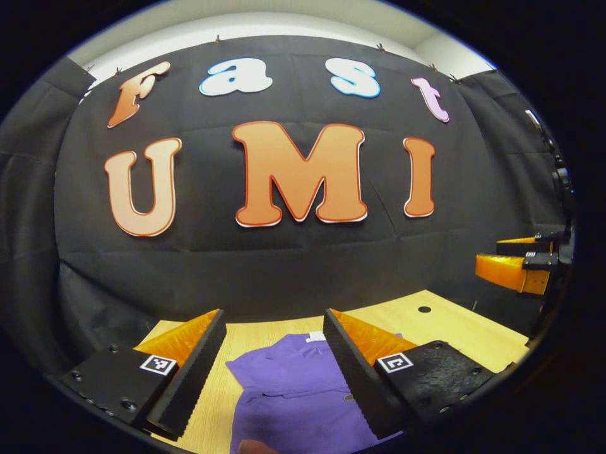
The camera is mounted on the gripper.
Which sits closer to the camera, the surface at x=255, y=116 or the surface at x=229, y=277, in this frame?
the surface at x=255, y=116
Checking: how far is the surface at x=275, y=93 from my camera right now (cm)?
46.1 centimetres
From this vantage point, how far off is the surface at x=249, y=226 (cm)?
52.2 centimetres
